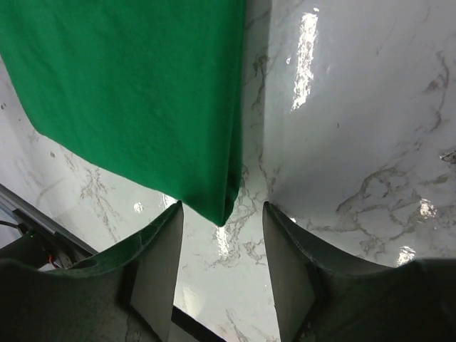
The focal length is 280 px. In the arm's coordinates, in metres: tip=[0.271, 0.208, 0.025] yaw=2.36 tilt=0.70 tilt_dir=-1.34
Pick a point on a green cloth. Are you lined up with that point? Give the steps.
Green cloth: pixel (130, 82)
Where the gripper would land if lowered straight down: (223, 210)
Error right in the picture ≈ -0.052 m
Error up in the picture ≈ 0.062 m
Picture right, in the arm's axes = (cos(yaw), sin(yaw)) = (cos(2.36), sin(2.36)) = (-0.710, 0.704)
Picture up, in the arm's axes = (-sin(yaw), cos(yaw)) = (-0.704, -0.710)
Move = error right × picture right + error up × picture up = -0.052 × (-0.710, 0.704) + 0.062 × (-0.704, -0.710) = (-0.007, -0.081) m
New position = tip + move = (0.271, 0.208) + (-0.007, -0.081) = (0.264, 0.127) m
Length of the move = √((-0.007)² + (-0.081)²) = 0.081 m
Lined up (within 0.02 m)? 0.081 ≥ 0.02, so no
